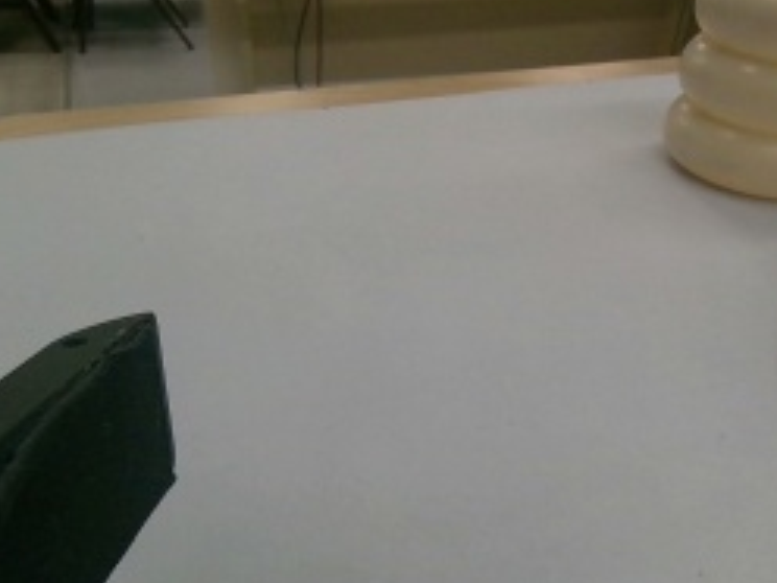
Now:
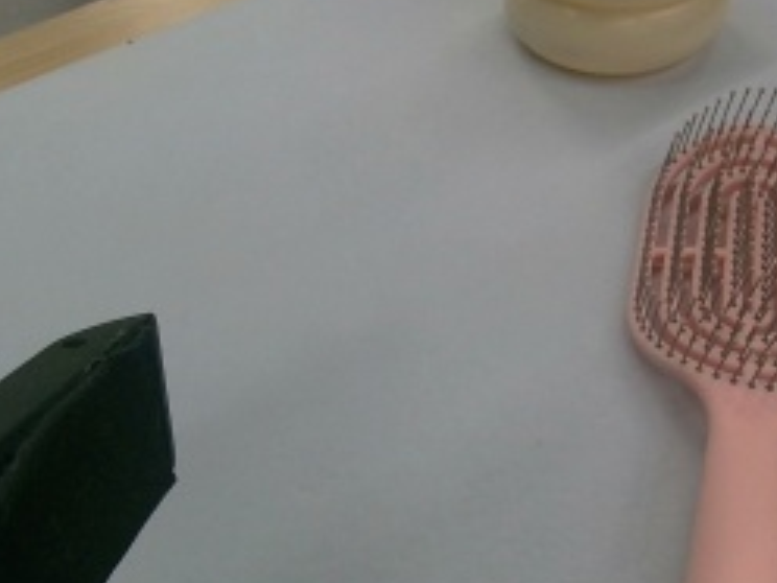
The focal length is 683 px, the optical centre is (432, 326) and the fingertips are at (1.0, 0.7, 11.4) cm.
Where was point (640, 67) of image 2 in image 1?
out of view
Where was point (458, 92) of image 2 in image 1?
[616, 190]
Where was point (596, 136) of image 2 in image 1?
[748, 237]
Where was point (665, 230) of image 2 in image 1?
out of view
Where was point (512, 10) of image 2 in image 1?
[670, 137]
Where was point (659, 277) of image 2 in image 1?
out of view
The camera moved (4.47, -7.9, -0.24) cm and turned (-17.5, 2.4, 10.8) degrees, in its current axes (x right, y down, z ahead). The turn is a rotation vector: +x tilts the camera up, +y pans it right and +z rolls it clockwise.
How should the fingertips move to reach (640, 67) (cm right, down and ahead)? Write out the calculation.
In image 1: out of view, so can't triangulate
Estimated depth ≈ 30.4 cm
Right of the camera = (x - centre x) * depth / focal length = (640 - 432) * 30.4 / 683 = 9.3 cm
Down from the camera = (y - centre y) * depth / focal length = (67 - 326) * 30.4 / 683 = -11.5 cm
Offset = (right, down, depth) - fingertips = (9.3, -11.5, 30.4) - (1.0, 0.7, 11.4) = (8.3, -12.2, 19.0) cm
Between the fingers? no
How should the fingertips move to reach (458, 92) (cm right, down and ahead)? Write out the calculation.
In image 1: (616, 190)
Lens distortion: small
With the camera's turn undone = (616, 190) rotated by (17.5, -2.4, -10.8) degrees = (554, -80)
Parallax in y = -80 - 92 = -172 px
Pixels from centre = -80 - 326 = -406 px
Depth = (focal length * move down - pixels from centre * move ahead) / parallax = (683 * (-7.9) - (-406) * (-0.24)) / (-172) = (-5395.7 - 97.44) / (-172) = -5493.14 / (-172) = 31.9 cm
Right of the camera = (x - centre x) * depth / focal length = (458 - 432) * 31.9 / 683 = 1.2 cm
Down from the camera = (y - centre y) * depth / focal length = (92 - 326) * 31.9 / 683 = -10.9 cm
Offset = (right, down, depth) - fingertips = (1.2, -10.9, 31.9) - (1.0, 0.7, 11.4) = (0.2, -11.6, 20.5) cm
Between the fingers? no
